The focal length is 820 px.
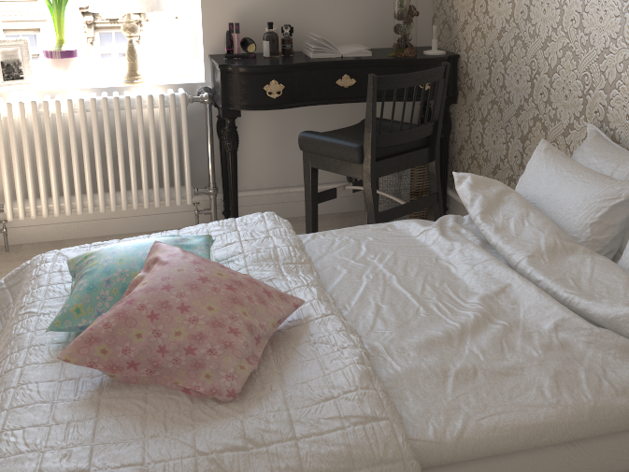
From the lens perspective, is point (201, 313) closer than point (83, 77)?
Yes

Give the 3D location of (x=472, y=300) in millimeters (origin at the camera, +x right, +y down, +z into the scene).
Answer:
(375, 153, 1959)

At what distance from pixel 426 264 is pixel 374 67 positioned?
162cm

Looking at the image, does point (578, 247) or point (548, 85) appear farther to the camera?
point (548, 85)

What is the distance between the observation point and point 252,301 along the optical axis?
168 centimetres

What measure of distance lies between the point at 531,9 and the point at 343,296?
5.22 feet

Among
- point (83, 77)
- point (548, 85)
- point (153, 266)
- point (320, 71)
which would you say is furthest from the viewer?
point (83, 77)

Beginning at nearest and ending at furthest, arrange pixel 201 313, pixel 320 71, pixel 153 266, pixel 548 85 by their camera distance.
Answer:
pixel 201 313
pixel 153 266
pixel 548 85
pixel 320 71

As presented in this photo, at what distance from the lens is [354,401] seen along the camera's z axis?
57.2 inches

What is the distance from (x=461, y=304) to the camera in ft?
6.43

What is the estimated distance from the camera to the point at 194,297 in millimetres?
1627

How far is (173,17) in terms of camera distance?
3.94 metres

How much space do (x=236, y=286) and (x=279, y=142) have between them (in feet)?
7.80

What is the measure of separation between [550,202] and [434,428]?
1.08 meters

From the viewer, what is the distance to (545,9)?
2911 mm

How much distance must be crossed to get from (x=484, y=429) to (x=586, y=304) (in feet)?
1.55

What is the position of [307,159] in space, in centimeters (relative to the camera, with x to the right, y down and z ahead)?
(-3, -31, 330)

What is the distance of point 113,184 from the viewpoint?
3713 millimetres

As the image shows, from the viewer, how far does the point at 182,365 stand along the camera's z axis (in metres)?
1.57

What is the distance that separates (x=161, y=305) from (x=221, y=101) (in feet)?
6.67

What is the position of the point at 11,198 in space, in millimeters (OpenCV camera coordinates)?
(-1306, -167, 3667)

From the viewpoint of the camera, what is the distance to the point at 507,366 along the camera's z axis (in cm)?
165

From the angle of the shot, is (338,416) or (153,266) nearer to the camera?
(338,416)
